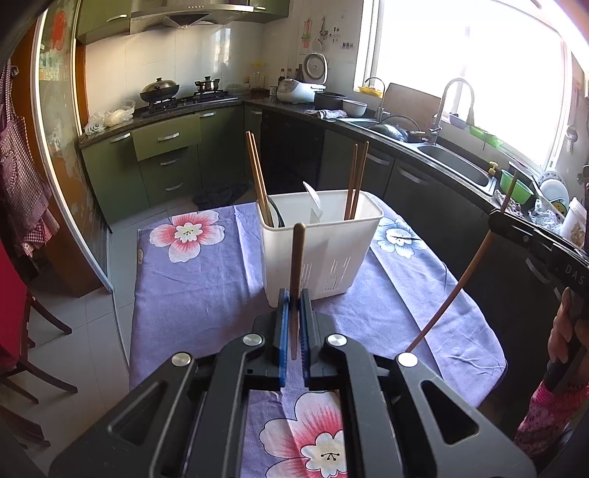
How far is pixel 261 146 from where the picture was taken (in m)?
1.530

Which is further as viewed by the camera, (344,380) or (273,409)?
(273,409)

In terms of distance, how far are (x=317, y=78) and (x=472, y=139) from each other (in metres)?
1.134

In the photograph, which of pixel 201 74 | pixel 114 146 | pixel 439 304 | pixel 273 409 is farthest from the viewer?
pixel 201 74

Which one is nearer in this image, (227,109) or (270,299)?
(270,299)

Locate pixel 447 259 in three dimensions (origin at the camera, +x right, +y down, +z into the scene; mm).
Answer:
(611, 75, 740)

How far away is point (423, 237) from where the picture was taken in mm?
807

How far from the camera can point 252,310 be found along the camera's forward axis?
32.3 centimetres

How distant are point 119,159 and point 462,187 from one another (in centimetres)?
186.8

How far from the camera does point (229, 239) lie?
1.418 ft

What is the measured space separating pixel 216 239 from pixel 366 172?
2.467 ft

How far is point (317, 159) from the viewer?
3.744ft

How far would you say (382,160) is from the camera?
0.829 meters

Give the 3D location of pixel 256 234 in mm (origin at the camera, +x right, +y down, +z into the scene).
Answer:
(-73, -13, 448)

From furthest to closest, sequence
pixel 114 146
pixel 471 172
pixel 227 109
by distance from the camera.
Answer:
pixel 227 109
pixel 114 146
pixel 471 172

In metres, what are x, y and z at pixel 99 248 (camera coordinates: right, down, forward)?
(-1.234, 0.046, 1.054)

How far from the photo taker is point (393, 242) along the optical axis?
1.520 ft

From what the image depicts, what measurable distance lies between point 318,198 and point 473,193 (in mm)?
657

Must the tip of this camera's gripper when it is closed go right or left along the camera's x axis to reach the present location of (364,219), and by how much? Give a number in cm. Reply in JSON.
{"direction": "right", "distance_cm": 8.1}

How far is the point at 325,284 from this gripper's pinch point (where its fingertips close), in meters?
0.195

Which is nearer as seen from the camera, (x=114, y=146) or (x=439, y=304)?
(x=439, y=304)

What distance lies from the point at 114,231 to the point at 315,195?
6.106 feet

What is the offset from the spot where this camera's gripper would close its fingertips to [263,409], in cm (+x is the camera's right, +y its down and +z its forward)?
(-3.5, 16.8, 8.5)

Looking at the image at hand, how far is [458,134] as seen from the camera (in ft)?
2.983

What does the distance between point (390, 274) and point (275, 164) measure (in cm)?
128.1

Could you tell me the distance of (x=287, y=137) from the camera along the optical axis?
1.262 m

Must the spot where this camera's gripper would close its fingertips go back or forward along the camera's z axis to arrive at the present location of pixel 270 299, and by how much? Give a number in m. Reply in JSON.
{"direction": "forward", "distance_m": 0.184}
